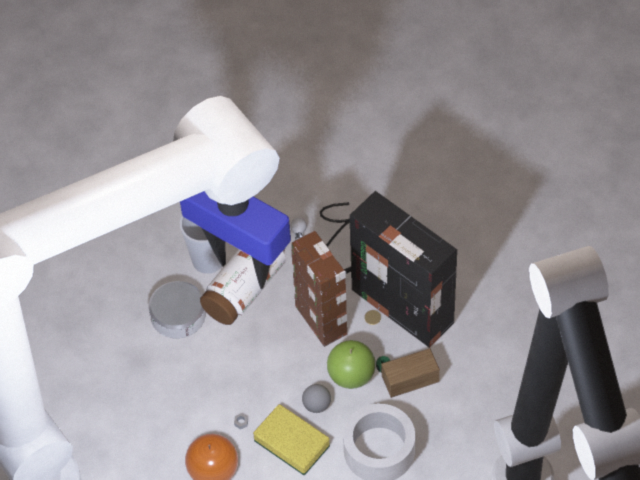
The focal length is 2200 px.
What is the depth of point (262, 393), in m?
3.26
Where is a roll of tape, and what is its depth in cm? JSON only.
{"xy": [379, 420], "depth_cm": 320.5}
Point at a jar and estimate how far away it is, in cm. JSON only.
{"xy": [235, 288], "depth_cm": 307.3}
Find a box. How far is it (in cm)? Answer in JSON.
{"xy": [403, 268], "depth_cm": 317.3}
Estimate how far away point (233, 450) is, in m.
3.15
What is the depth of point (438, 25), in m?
3.63
